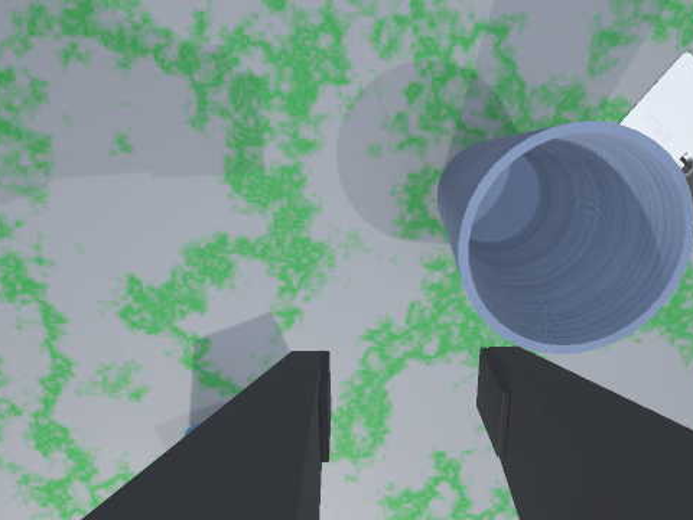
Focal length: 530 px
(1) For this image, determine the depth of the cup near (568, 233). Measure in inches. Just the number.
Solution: 8.2
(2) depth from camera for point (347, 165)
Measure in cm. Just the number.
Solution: 23.4
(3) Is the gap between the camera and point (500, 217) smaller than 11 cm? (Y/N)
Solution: N
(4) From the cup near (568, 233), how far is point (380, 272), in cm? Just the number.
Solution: 8.4
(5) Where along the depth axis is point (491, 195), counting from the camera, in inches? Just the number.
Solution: 9.3
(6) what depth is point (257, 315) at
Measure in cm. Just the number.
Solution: 25.4
